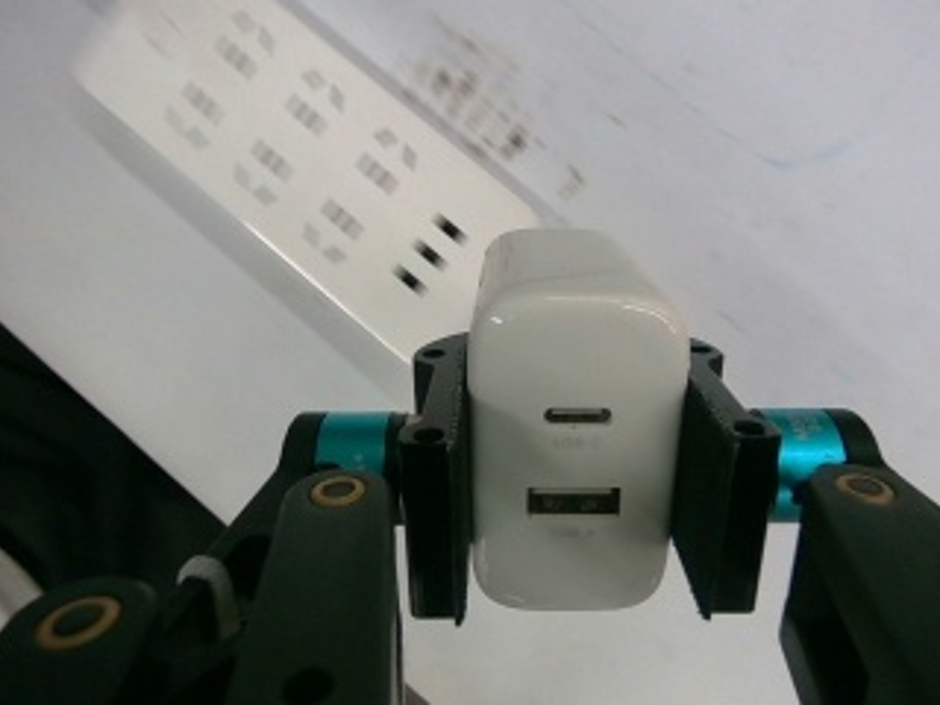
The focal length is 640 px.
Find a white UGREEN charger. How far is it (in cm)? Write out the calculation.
Pixel: (577, 345)
Edges: (474, 420), (680, 420)
Size in pixels = 680 − 474 = 206 px
Physical size ≈ 3.0 cm
Depth = focal length × physical size ÷ size in pixels = 640 × 3.0 ÷ 206 = 9.3 cm
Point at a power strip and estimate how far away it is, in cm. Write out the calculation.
Pixel: (351, 186)
Edges: (245, 226), (368, 76)
Size in pixels = √((368 − 245)² + (226 − 76)²) = 194 px
Physical size ≈ 8.5 cm
Depth = focal length × physical size ÷ size in pixels = 640 × 8.5 ÷ 194 = 28.0 cm
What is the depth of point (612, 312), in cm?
8.8
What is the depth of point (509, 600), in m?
0.109
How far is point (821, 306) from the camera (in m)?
0.281
